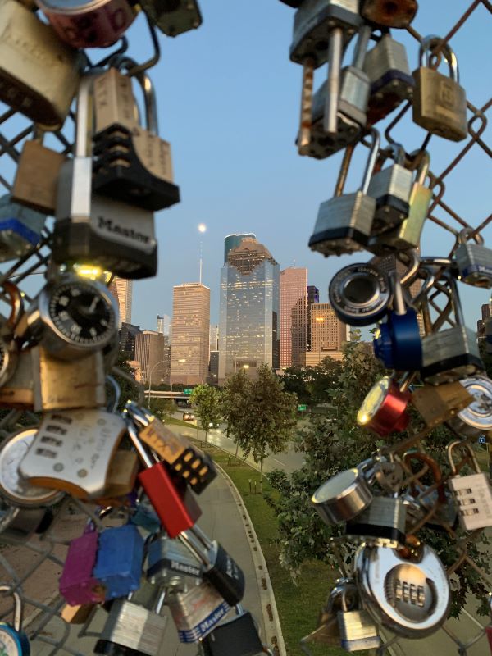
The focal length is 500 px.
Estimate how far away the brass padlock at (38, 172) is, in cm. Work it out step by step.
Edges: (39, 139), (23, 204)
Actual size ≈ 3.6 cm
Size in pixels = √((39 - 23)² + (204 - 139)²) = 67 px
Depth = focal length × actual size / size in pixels = 500 × 3.6 / 67 = 26.9 cm
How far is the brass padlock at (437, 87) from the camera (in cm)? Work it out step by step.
Edges: (440, 38), (440, 137)
Actual size ≈ 7.8 cm
Size in pixels = 137 - 38 = 99 px
Depth = focal length × actual size / size in pixels = 500 × 7.8 / 99 = 39.4 cm
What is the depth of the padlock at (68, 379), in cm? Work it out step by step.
Edges: (33, 379), (105, 379)
Actual size ≈ 4.2 cm
Size in pixels = 105 - 33 = 72 px
Depth = focal length × actual size / size in pixels = 500 × 4.2 / 72 = 29.2 cm
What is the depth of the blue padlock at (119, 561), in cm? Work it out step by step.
Edges: (122, 525), (115, 598)
Actual size ≈ 4.5 cm
Size in pixels = √((122 - 115)² + (598 - 525)²) = 73 px
Depth = focal length × actual size / size in pixels = 500 × 4.5 / 73 = 30.8 cm
